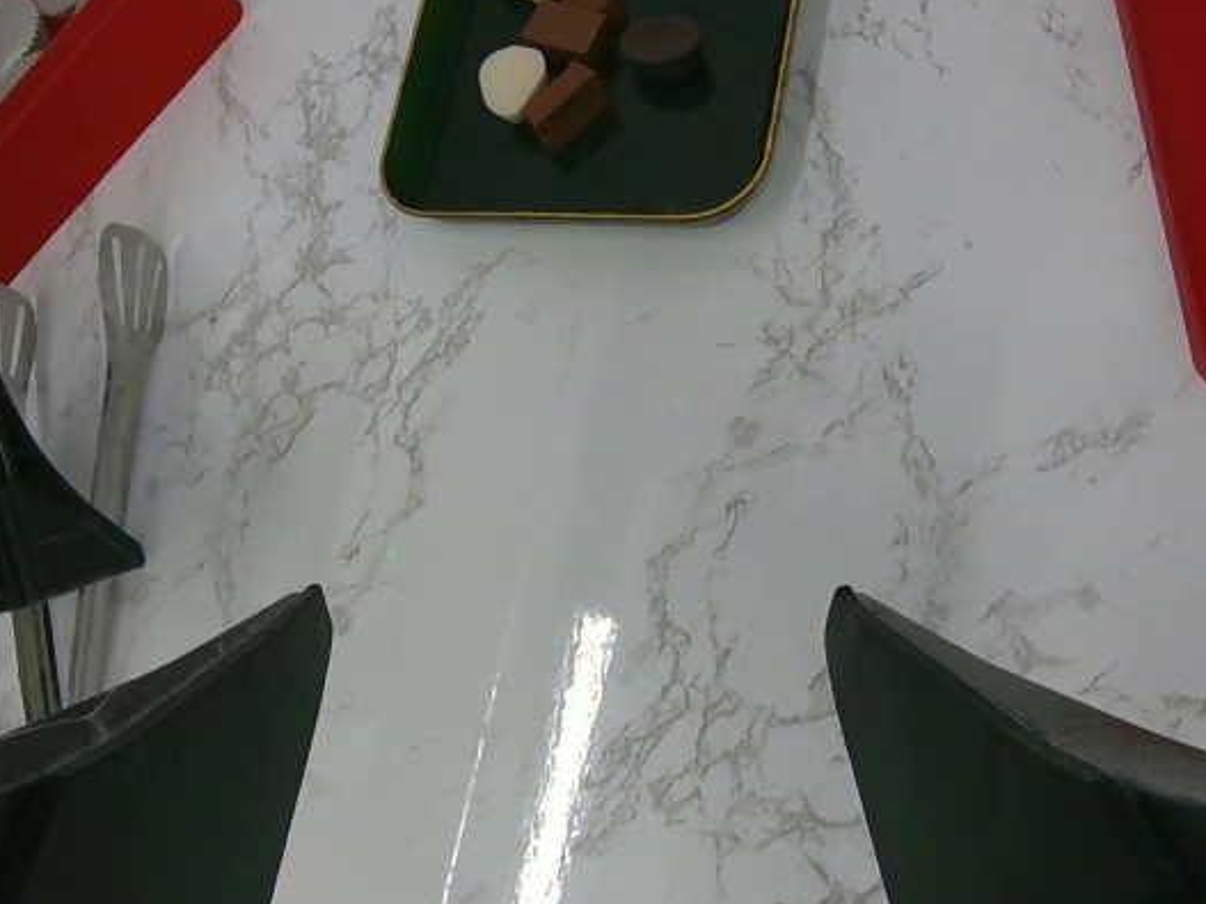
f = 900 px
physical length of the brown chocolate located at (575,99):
0.037 metres
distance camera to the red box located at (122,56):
0.471 metres
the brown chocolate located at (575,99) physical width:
0.025 metres
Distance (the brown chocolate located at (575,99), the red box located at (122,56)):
0.262 metres
